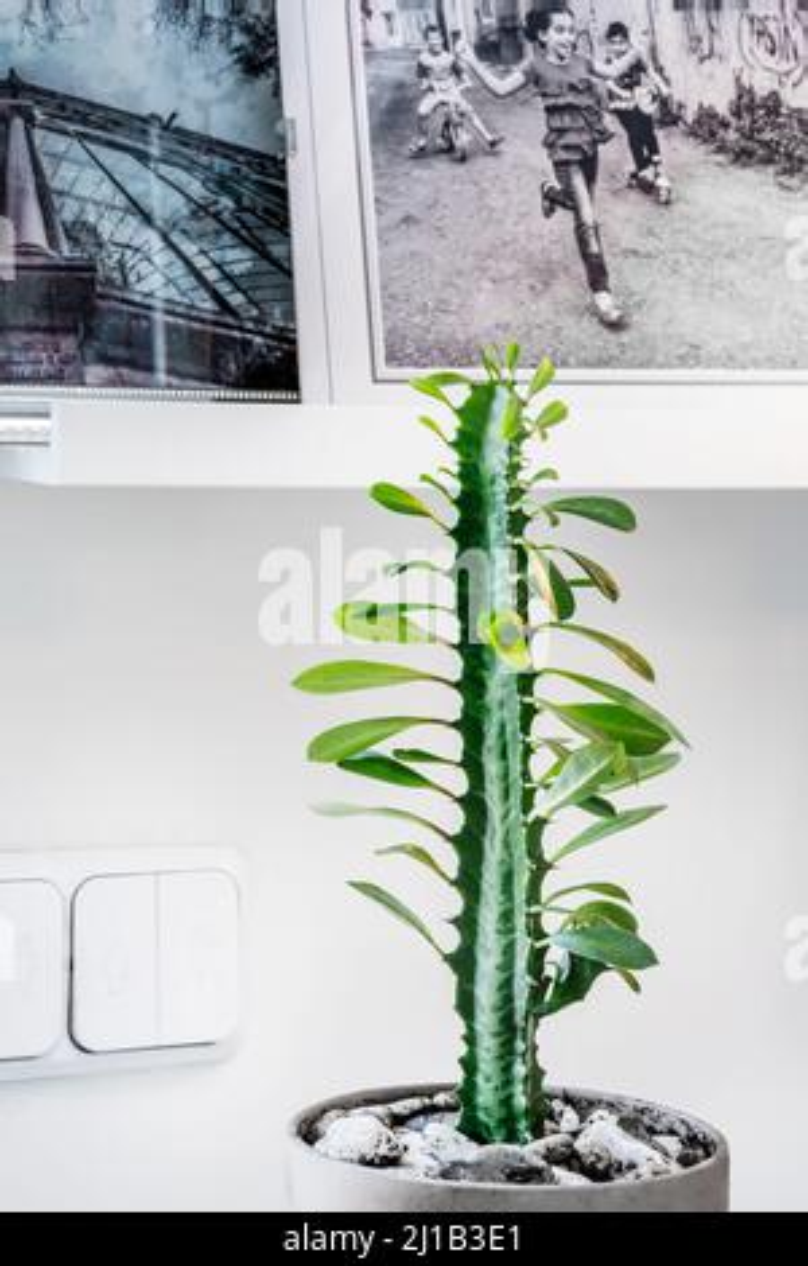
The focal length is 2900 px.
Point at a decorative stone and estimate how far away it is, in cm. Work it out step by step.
Pixel: (618, 1151)
Opposite edges: (580, 1138), (671, 1173)
Size in the image = sqrt((671 - 580)^2 + (1173 - 1138)^2) = 97 px
True size ≈ 3.2 cm
Distance from the camera = focal length * true size / size in the image = 2900 * 3.2 / 97 = 95.7 cm
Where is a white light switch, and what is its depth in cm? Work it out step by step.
Pixel: (154, 962)
Opposite edges: (101, 1054), (206, 871)
Size in the image = sqrt((206 - 101)^2 + (1054 - 871)^2) = 211 px
True size ≈ 7.8 cm
Distance from the camera = focal length * true size / size in the image = 2900 * 7.8 / 211 = 107.2 cm
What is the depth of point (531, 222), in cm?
101.5
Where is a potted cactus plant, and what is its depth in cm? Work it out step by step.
Pixel: (510, 841)
Opposite edges: (502, 356), (510, 1205)
Size in the image = sqrt((510 - 502)^2 + (1205 - 356)^2) = 849 px
True size ≈ 27.6 cm
Distance from the camera = focal length * true size / size in the image = 2900 * 27.6 / 849 = 94.3 cm
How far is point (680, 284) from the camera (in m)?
1.02
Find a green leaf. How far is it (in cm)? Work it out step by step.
Pixel: (356, 677)
Opposite edges: (294, 682), (437, 677)
Size in the image = sqrt((437 - 294)^2 + (682 - 677)^2) = 143 px
True size ≈ 4.7 cm
Distance from the camera = focal length * true size / size in the image = 2900 * 4.7 / 143 = 95.3 cm
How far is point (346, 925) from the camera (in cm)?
111.2
